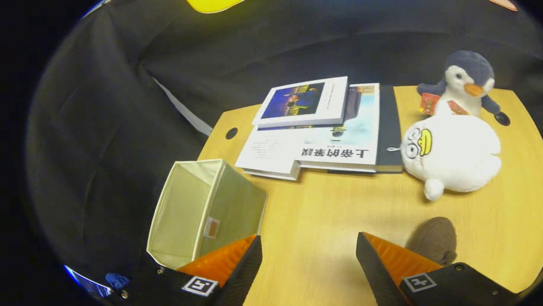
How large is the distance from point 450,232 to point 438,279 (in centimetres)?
23.7

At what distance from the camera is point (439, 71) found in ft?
1.167

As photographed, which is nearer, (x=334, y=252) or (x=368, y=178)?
(x=334, y=252)

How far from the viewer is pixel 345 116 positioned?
0.395m

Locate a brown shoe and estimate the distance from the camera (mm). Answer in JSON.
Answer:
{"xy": [434, 240], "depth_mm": 181}

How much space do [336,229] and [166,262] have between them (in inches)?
15.43

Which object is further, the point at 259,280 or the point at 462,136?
the point at 259,280

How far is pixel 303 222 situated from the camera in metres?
0.381

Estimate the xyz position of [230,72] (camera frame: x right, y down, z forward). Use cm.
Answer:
(-17.0, -35.2, 68.4)

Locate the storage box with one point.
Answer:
[202, 213]

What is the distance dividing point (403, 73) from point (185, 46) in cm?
79.2

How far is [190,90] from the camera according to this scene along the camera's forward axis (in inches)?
33.11

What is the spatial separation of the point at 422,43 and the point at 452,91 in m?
0.249

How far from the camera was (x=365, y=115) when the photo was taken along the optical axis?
36.9 centimetres

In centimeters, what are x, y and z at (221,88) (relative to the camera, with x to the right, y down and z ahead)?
(-22.3, -31.0, 77.8)

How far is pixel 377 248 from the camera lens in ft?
0.326

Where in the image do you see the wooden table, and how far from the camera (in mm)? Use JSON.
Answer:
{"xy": [339, 226], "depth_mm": 336}

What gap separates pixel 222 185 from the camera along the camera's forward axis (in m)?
0.347

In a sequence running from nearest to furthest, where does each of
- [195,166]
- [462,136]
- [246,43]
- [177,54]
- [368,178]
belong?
[462,136]
[368,178]
[195,166]
[246,43]
[177,54]

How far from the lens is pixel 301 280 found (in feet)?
1.001
